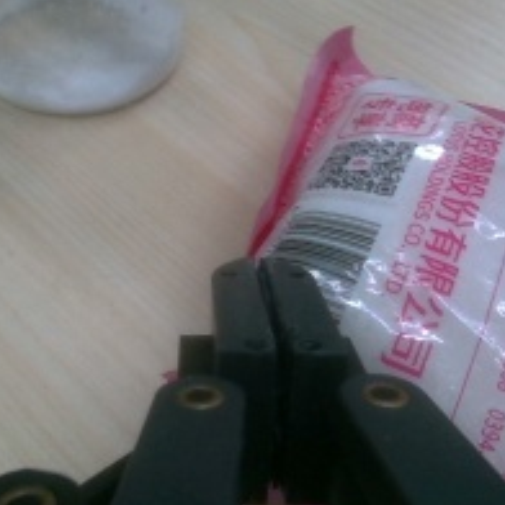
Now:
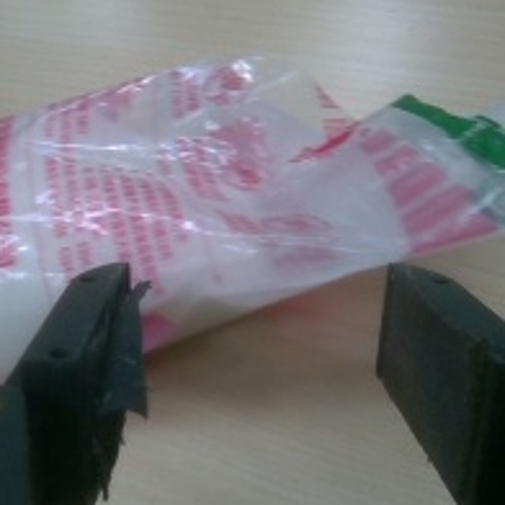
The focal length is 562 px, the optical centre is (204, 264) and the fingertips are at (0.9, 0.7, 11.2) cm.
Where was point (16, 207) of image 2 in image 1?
[464, 294]
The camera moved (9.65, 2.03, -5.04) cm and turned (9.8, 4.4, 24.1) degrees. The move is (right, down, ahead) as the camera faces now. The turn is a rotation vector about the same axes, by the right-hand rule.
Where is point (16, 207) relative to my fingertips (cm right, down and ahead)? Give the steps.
Match in image 1: (464, 294)
Lens distortion: small
With the camera's turn undone = (464, 294) rotated by (-9.8, -4.4, -24.1) degrees = (426, 288)
Parallax in x = 426 − 16 = 410 px
Pixels from centre = 426 − 204 = 222 px
Depth = (focal length × move right − pixels from centre × move ahead) ÷ parallax = (562 × 9.65 − 222 × (-5.04)) ÷ 410 = (5423.3 − (-1118.88)) ÷ 410 = 6542.18 ÷ 410 = 16.0 cm
Right of the camera = (x − centre x) × depth ÷ focal length = (16 − 204) × 16.0 ÷ 562 = -5.4 cm
Down from the camera = (y − centre y) × depth ÷ focal length = (207 − 264) × 16.0 ÷ 562 = -1.6 cm
From the fingertips = (right, down, depth) − fingertips = (-5.4, -1.6, 16.0) − (0.9, 0.7, 11.2) = (-6.3, -2.3, 4.8) cm
Between the fingers? no
